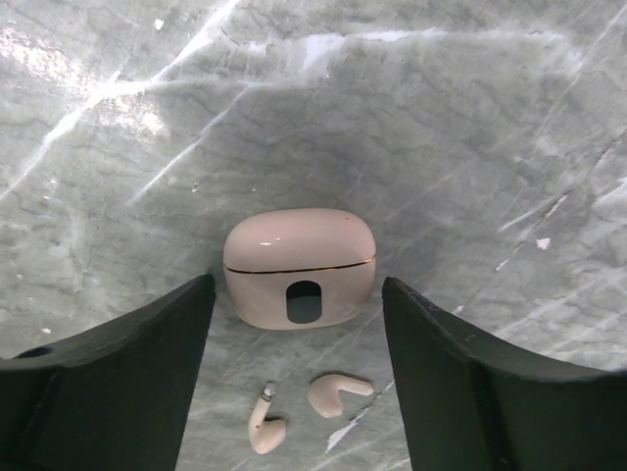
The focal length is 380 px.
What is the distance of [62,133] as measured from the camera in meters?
0.122

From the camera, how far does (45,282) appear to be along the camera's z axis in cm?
14.5

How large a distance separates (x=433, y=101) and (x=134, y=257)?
4.79 inches

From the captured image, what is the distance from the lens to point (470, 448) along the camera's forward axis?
71mm

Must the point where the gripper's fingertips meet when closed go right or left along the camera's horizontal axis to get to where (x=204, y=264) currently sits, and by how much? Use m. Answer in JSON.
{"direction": "left", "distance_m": 0.036}

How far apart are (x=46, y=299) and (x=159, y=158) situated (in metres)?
0.075

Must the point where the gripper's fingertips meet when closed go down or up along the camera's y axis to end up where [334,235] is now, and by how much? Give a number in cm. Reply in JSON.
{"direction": "up", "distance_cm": 1.9}

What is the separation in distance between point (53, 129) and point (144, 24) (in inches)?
1.76

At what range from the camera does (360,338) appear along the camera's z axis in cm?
17.4

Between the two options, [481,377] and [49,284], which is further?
[49,284]

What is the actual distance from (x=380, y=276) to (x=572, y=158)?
0.283ft

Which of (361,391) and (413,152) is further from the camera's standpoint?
(361,391)

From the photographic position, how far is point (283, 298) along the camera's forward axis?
0.131 m

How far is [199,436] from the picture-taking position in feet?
0.630

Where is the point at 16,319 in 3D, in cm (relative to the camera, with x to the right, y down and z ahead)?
(-11.8, 3.2, 15.0)

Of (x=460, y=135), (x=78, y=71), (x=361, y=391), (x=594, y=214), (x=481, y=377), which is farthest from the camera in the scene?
(x=361, y=391)

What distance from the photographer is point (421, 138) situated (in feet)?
0.444

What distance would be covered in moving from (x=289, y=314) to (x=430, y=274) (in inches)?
2.57

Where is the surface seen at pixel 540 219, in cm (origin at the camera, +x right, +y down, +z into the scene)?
(9.3, -0.8, 15.6)

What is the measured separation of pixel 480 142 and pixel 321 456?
0.590 ft

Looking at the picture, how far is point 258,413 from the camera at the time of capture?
0.597ft

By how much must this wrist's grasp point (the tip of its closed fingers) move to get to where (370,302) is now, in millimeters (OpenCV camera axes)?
(31, 10, 16)

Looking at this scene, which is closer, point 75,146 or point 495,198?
point 75,146

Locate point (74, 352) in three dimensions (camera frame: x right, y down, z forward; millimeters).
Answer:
(-46, 22, 73)

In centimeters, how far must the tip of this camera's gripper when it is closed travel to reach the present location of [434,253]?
5.8

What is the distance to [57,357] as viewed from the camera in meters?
0.069

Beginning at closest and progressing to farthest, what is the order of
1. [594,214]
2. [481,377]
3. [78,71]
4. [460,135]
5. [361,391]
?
[481,377], [78,71], [460,135], [594,214], [361,391]
